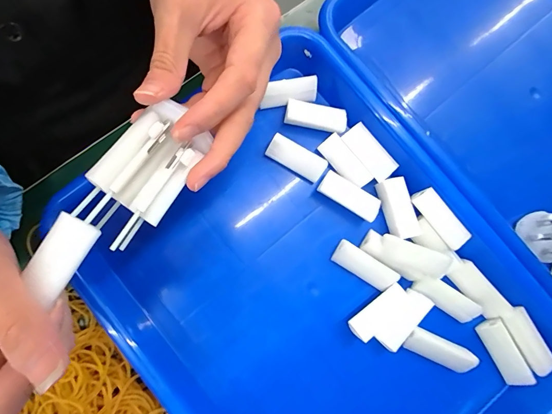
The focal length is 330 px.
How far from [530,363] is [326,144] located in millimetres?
214

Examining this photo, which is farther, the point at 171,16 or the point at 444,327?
the point at 444,327

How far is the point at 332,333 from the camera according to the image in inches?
9.87

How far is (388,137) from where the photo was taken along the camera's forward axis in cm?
25.8

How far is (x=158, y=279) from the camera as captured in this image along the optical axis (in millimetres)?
237

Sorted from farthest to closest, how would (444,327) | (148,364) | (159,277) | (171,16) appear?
(444,327) → (159,277) → (148,364) → (171,16)

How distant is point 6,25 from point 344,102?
216 mm

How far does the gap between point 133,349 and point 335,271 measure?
5.95 inches

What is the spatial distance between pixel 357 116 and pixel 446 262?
0.406 ft

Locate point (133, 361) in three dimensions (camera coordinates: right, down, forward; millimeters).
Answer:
(-92, 99, 207)

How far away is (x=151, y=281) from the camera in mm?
235

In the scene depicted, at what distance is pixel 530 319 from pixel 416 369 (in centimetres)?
8.8

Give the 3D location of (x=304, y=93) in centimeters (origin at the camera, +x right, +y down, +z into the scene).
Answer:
(2.1, -8.9, 26.4)

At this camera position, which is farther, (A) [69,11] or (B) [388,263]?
(B) [388,263]

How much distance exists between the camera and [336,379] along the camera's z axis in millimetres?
249

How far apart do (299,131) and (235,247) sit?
0.339 feet

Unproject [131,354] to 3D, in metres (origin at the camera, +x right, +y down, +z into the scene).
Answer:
(-0.094, 0.096, 0.208)

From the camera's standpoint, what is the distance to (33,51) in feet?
0.54

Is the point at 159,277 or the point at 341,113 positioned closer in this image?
the point at 159,277

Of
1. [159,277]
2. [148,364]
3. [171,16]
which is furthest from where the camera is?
[159,277]

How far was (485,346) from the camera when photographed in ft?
0.87

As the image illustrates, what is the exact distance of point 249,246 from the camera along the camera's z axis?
0.25 metres

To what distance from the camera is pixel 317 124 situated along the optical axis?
26.3cm
